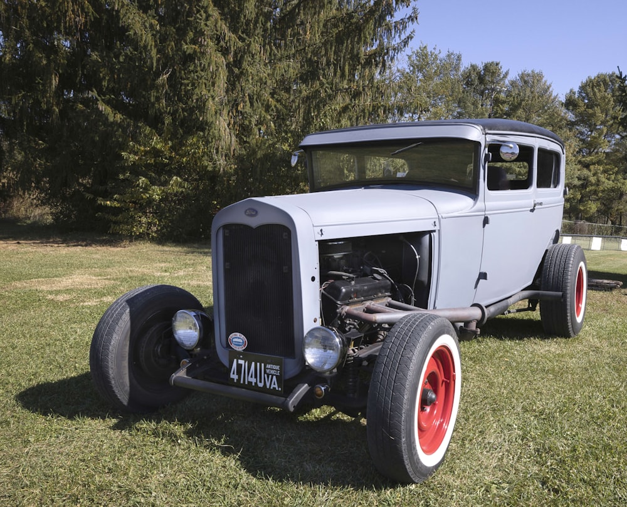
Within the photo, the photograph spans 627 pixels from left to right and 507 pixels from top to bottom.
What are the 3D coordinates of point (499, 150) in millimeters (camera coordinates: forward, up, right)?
(4840, 921, 1660)

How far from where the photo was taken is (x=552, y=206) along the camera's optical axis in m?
5.73

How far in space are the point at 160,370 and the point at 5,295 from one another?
5.23 meters

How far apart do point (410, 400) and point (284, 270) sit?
1.01 meters

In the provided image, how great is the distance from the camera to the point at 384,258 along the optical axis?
3971mm

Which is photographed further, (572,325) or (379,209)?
(572,325)

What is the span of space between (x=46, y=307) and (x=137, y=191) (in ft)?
29.0

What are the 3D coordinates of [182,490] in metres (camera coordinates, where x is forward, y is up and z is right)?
(2.77, -1.21, -0.67)

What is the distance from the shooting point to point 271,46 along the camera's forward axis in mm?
16359

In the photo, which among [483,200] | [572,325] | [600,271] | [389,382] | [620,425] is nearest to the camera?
[389,382]

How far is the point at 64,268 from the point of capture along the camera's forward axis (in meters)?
10.6

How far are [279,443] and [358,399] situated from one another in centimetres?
59

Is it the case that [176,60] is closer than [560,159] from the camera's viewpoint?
No

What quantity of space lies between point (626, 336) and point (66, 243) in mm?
14386

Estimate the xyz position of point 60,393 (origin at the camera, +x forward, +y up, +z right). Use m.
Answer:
(4.07, -1.05, -1.90)

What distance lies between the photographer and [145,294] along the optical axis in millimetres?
3775

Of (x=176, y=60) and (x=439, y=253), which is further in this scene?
(x=176, y=60)

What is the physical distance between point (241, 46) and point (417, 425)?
13927 millimetres

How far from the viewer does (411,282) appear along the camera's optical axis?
13.0 feet

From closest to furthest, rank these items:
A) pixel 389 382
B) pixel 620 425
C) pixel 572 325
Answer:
1. pixel 389 382
2. pixel 620 425
3. pixel 572 325

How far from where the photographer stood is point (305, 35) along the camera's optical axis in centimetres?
1673

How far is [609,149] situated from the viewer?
39656 mm

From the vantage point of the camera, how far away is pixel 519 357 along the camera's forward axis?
4996 mm
